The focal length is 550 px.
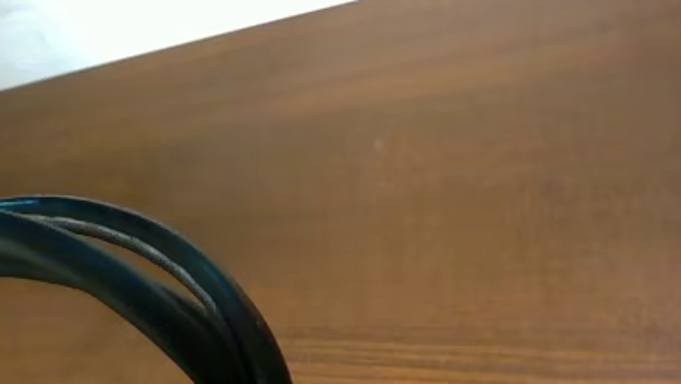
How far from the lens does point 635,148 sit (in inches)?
18.07

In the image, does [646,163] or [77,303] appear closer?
[646,163]

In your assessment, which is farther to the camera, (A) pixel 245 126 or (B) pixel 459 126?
(A) pixel 245 126

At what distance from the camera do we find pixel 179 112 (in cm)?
63.5

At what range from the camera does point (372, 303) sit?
0.46 meters

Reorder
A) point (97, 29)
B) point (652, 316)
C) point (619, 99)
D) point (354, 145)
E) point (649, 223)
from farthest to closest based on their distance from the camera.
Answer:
point (97, 29), point (354, 145), point (619, 99), point (649, 223), point (652, 316)

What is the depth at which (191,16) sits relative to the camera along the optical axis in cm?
65.4

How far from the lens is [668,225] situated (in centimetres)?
42.4

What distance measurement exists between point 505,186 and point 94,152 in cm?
47.1

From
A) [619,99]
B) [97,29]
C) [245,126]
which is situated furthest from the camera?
[97,29]

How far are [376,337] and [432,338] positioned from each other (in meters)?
0.04

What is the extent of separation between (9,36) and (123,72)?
15.3 cm

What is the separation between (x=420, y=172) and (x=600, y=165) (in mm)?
141

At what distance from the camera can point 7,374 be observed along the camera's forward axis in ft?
1.73

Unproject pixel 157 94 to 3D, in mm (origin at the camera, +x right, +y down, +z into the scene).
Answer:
(-225, -120, 661)

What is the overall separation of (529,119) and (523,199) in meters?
0.08

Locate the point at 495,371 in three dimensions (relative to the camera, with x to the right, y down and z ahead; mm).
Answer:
(111, 130, 406)

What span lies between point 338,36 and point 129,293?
57.0cm

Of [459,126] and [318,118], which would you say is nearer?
[459,126]

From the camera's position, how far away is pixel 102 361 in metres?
0.50

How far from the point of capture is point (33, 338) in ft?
1.77

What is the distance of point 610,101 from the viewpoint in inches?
19.08

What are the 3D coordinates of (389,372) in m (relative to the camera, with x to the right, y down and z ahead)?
(0.037, 0.140, 0.425)
